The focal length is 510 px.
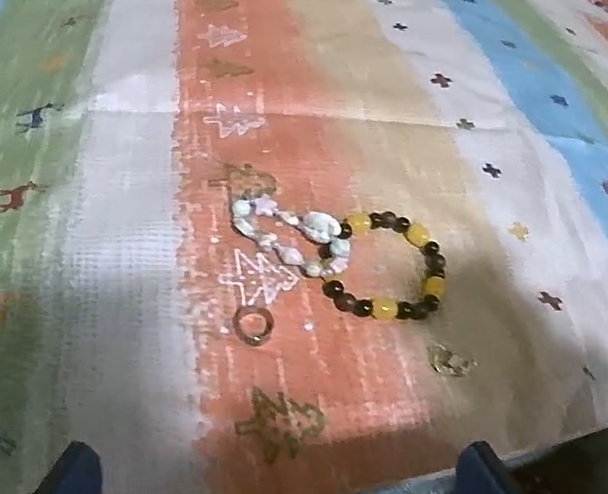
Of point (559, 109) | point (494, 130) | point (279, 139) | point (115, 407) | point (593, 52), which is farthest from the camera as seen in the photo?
point (593, 52)

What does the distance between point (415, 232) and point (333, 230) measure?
61 mm

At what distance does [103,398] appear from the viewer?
21.5cm

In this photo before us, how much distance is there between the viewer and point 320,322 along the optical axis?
0.876ft

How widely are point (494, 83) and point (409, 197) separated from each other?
0.222 m

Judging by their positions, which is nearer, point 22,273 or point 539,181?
point 22,273

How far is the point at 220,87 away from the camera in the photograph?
38.1 centimetres

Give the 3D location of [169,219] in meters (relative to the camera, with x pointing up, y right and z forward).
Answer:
(0.017, -0.077, 0.290)

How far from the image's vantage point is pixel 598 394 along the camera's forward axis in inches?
10.42

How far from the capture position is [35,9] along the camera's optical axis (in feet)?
1.408

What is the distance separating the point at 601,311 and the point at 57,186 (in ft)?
1.205

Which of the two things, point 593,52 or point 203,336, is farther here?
point 593,52

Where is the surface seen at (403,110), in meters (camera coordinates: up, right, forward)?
(0.113, 0.081, 0.406)

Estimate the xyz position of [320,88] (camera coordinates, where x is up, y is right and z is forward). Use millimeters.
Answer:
(129, 14, 403)

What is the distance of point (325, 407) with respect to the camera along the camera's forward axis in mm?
236

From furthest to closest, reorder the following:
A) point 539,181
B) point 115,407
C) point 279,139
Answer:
point 539,181
point 279,139
point 115,407

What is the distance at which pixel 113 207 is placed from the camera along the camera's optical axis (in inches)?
11.32

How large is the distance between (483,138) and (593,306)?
0.545ft

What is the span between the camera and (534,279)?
1.048 ft

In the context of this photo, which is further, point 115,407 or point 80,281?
point 80,281

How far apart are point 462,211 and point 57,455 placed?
289mm

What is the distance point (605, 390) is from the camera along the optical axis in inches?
10.51

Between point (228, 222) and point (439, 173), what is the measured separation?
0.162 m
